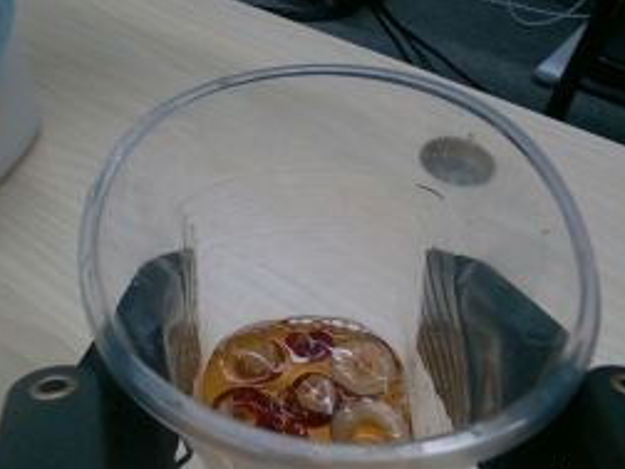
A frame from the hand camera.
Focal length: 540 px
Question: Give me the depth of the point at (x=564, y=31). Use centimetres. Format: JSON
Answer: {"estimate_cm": 177}

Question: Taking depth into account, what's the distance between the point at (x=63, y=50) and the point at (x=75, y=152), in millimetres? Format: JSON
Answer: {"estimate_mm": 129}

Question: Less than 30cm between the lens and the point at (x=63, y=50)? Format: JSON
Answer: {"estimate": false}

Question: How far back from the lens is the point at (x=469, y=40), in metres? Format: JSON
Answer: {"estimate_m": 1.71}

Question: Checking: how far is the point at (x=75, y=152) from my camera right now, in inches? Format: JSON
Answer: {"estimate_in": 13}

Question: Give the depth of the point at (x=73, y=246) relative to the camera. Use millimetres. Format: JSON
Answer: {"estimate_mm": 289}

